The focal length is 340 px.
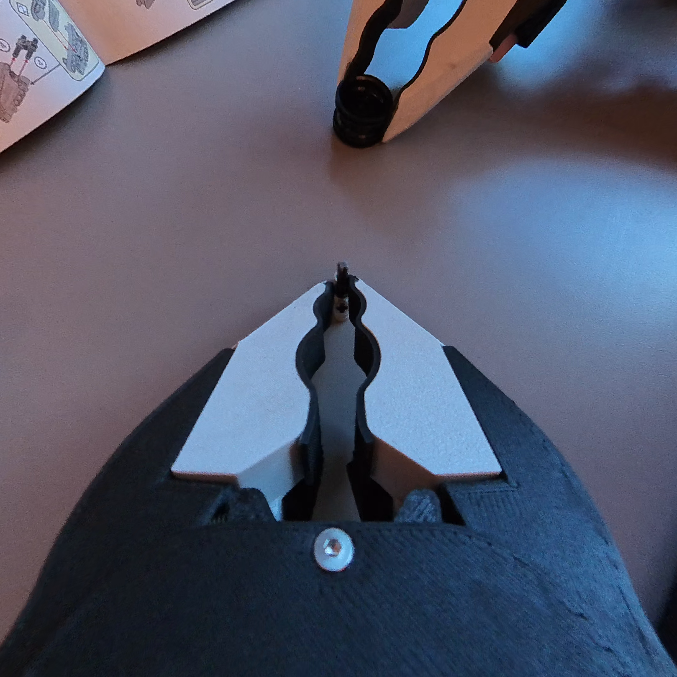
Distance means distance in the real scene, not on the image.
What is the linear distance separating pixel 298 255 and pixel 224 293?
0.041 m

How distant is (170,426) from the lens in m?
0.076

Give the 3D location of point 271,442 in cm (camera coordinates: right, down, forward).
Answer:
(-1.4, 2.1, 7.2)

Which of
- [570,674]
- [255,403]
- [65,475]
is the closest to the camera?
[570,674]

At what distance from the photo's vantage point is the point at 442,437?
2.84 inches

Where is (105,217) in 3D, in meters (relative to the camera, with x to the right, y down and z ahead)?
(-0.123, -0.065, 0.176)

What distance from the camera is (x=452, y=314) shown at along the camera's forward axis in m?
0.160

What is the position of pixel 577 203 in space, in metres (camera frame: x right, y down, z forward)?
(0.130, -0.073, 0.175)

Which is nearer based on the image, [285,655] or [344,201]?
[285,655]

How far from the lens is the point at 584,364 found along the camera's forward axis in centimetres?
15.2

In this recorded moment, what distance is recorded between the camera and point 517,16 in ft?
0.430

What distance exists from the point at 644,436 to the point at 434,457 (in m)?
0.135

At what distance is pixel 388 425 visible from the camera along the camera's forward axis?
0.245 feet

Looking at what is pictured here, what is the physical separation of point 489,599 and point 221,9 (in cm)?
33.0

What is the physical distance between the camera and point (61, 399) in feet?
0.495

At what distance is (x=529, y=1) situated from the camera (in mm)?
128

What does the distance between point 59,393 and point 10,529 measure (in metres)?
0.051

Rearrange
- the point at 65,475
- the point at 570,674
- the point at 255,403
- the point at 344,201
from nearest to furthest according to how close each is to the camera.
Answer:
the point at 570,674, the point at 255,403, the point at 65,475, the point at 344,201

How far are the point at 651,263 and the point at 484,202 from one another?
87 millimetres

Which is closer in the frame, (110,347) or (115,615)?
(115,615)

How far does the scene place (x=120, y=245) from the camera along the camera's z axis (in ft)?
0.561

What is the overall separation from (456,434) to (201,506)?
5.1 cm

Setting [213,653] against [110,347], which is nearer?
[213,653]
